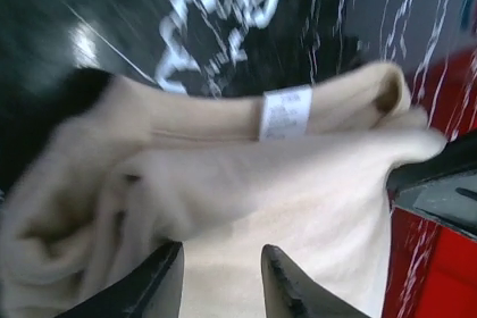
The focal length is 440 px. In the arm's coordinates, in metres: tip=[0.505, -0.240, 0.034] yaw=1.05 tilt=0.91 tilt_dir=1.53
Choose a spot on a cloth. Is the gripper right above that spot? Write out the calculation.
Cloth: at (158, 167)
Going straight down, the gripper lands at: (202, 243)
Error right in the picture ≈ -0.016 m
Error up in the picture ≈ 0.034 m
Picture right, in the arm's axes = (cos(yaw), sin(yaw)) = (cos(1.05), sin(1.05)) = (0.498, 0.867)
Picture up, in the arm's axes = (-sin(yaw), cos(yaw)) = (-0.867, 0.498)
Move = error right × picture right + error up × picture up = -0.016 × (0.498, 0.867) + 0.034 × (-0.867, 0.498) = (-0.037, 0.003) m
Goal = tip + move = (0.505, -0.240) + (-0.037, 0.003) = (0.468, -0.237) m
Distance to move = √((-0.037)² + 0.003²) = 0.037 m
Lined up (within 0.02 m)? 0.037 ≥ 0.02, so no
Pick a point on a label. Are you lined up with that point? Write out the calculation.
Label: at (286, 108)
Going straight down, the gripper lands at: (202, 243)
Error right in the picture ≈ 0.049 m
Error up in the picture ≈ 0.036 m
Picture right, in the arm's axes = (cos(yaw), sin(yaw)) = (cos(1.05), sin(1.05)) = (0.498, 0.867)
Picture up, in the arm's axes = (-sin(yaw), cos(yaw)) = (-0.867, 0.498)
Move = error right × picture right + error up × picture up = 0.049 × (0.498, 0.867) + 0.036 × (-0.867, 0.498) = (-0.007, 0.060) m
Goal = tip + move = (0.505, -0.240) + (-0.007, 0.060) = (0.498, -0.180) m
Distance to move = √((-0.007)² + 0.060²) = 0.060 m
Lined up (within 0.02 m)? 0.060 ≥ 0.02, so no
